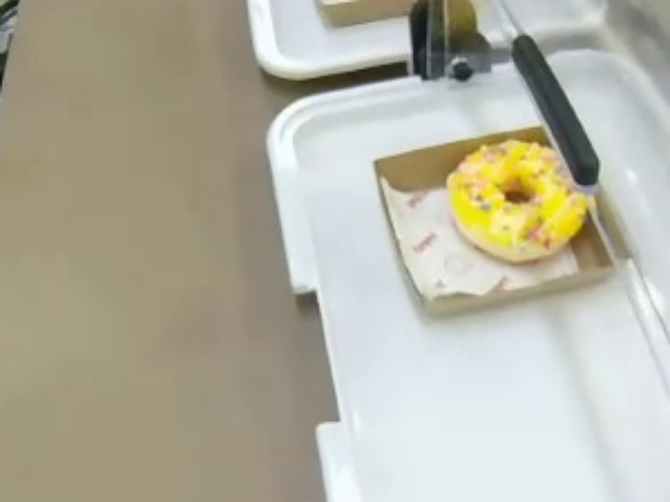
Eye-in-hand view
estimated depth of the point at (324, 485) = 44.7 centimetres
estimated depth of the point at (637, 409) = 46.5 centimetres
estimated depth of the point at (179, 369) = 52.8 centimetres
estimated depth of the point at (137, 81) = 71.7 centimetres
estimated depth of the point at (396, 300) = 53.3 centimetres
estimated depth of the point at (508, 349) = 49.9 centimetres
